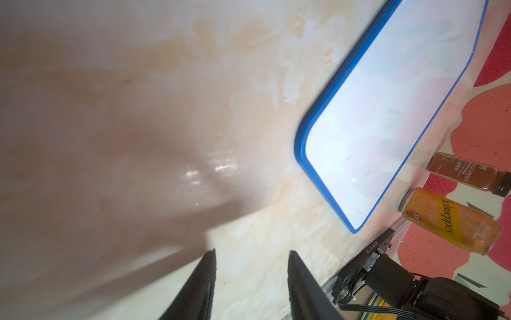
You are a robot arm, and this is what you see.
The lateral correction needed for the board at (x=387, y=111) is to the right.
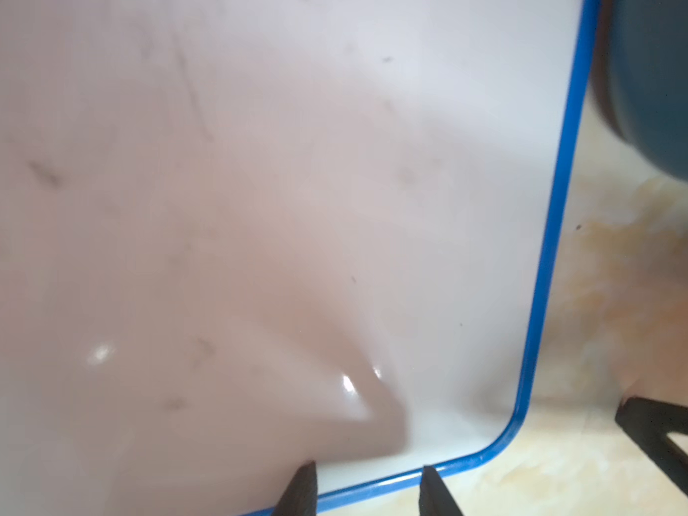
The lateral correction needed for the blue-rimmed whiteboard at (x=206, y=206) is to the left.
